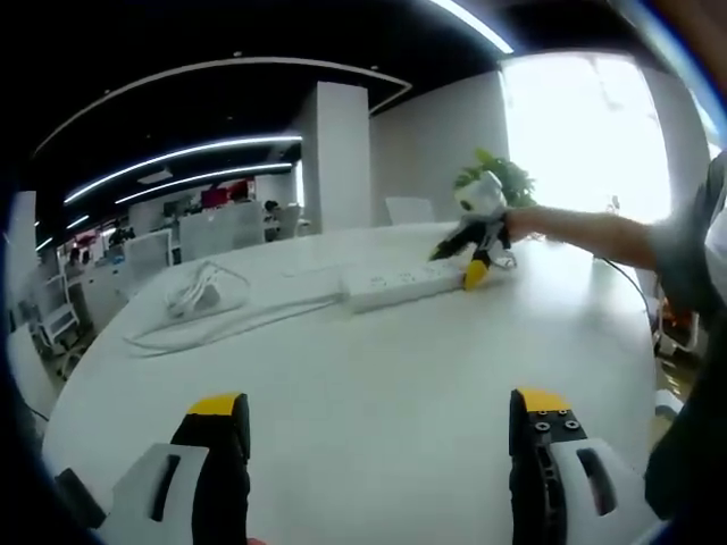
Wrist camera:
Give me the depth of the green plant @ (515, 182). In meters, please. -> 0.736
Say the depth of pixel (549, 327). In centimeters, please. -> 21.9
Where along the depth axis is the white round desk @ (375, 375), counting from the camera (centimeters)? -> 17.2
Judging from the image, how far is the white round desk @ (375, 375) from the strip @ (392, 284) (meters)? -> 0.148
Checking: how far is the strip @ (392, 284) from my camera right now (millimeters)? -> 301
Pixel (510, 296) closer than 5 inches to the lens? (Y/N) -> N
